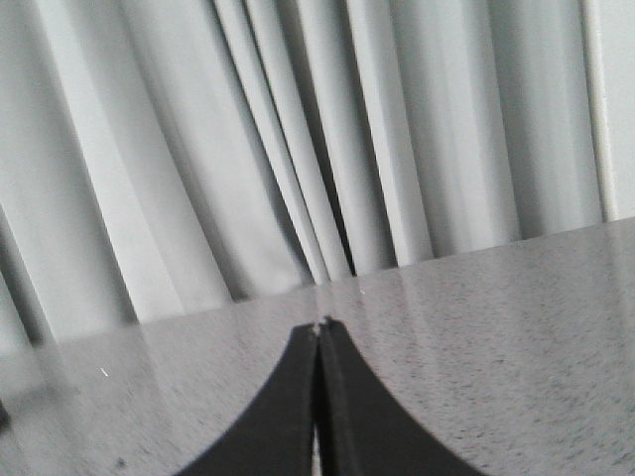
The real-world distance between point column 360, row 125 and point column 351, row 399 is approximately 57.8 cm.
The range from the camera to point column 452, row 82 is 61.1 cm.
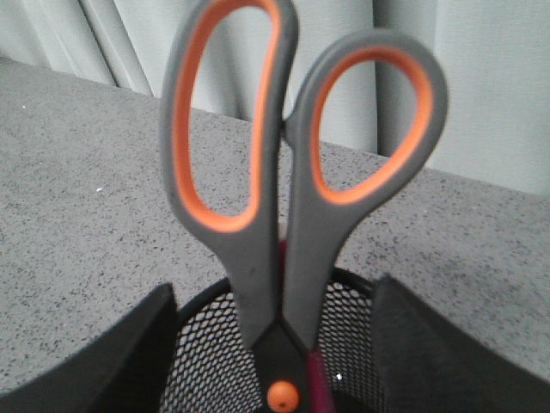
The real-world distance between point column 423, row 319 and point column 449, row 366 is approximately 1.7 cm.
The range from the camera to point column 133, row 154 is 39.7 cm.
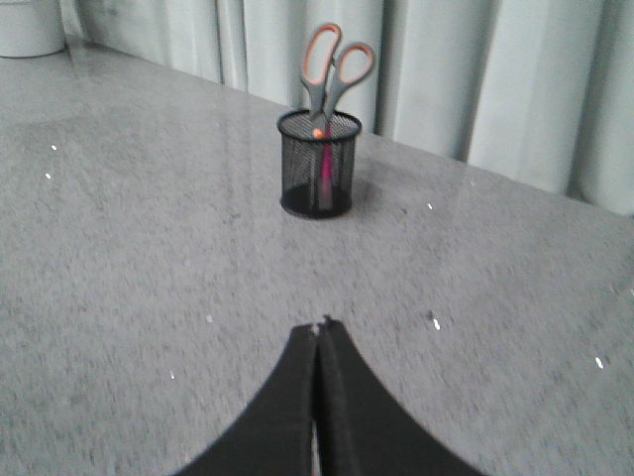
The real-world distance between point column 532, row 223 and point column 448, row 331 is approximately 21.2 cm.
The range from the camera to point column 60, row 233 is 48.3 cm.
